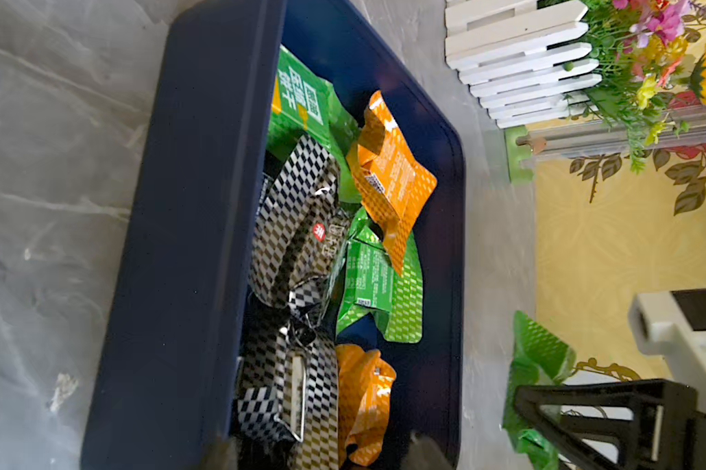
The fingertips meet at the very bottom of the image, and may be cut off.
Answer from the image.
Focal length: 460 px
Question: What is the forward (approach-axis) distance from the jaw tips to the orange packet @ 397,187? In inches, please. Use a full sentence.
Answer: In the gripper's forward direction, the gap from the tips to the orange packet @ 397,187 measures 6.8 in.

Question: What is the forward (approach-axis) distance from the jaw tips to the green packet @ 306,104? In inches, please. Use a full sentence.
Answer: In the gripper's forward direction, the gap from the tips to the green packet @ 306,104 measures 5.8 in.

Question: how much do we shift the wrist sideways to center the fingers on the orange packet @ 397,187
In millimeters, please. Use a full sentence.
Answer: To line the gripper up with the orange packet @ 397,187, it needs to move 49 mm right.

